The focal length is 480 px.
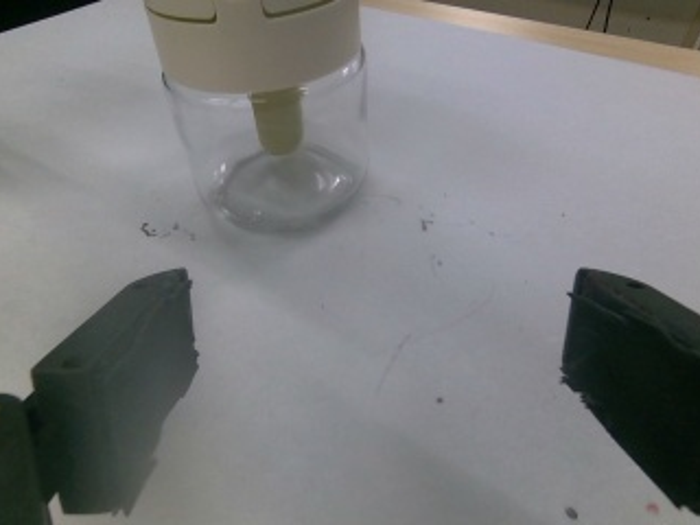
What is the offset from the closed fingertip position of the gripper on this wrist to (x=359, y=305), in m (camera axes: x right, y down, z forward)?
(-0.002, 0.008, 0.074)

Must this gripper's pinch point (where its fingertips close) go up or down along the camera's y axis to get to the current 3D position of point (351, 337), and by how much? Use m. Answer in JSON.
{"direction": "down", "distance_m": 0.019}

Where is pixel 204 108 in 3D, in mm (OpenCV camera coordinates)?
(-54, -57, 174)

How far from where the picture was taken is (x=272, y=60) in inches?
6.21

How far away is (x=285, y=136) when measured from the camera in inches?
7.11

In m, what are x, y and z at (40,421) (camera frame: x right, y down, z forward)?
(-0.042, 0.021, 0.062)

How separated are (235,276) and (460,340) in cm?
9.5

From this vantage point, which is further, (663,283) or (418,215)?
(418,215)

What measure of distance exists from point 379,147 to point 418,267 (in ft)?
0.31

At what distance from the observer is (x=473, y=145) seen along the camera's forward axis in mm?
260

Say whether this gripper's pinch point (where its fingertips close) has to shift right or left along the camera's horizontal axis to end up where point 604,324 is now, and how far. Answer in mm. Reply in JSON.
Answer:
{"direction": "right", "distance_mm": 38}

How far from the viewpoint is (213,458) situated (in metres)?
0.14

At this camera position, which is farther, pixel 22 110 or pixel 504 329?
pixel 22 110

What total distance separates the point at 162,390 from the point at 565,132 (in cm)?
25.8

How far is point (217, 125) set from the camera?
17.8 centimetres

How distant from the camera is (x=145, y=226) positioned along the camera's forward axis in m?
0.23

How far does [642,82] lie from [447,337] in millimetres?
242

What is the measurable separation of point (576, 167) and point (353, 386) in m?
0.17

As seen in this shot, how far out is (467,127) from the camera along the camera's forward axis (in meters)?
0.27

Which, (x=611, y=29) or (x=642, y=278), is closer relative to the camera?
(x=642, y=278)

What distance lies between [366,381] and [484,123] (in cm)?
18.1

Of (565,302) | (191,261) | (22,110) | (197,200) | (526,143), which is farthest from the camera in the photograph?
(22,110)

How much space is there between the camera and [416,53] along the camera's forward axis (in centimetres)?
35.0

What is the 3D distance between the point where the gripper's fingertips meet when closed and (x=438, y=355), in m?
0.07

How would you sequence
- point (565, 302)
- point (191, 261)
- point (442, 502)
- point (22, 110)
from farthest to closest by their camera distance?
1. point (22, 110)
2. point (191, 261)
3. point (565, 302)
4. point (442, 502)

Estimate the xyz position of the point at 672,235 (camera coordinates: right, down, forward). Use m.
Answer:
(0.138, -0.012, 0.206)

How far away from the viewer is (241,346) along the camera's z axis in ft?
0.57
